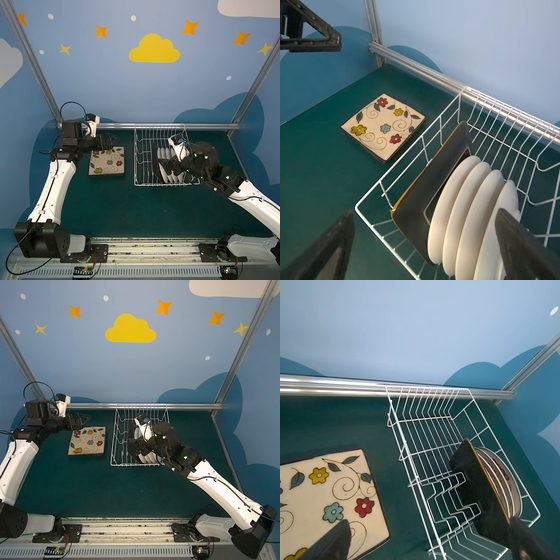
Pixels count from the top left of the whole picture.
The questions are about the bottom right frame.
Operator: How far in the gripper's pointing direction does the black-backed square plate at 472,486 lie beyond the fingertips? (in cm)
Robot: ~21.4 centimeters
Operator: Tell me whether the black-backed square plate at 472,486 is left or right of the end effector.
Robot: right
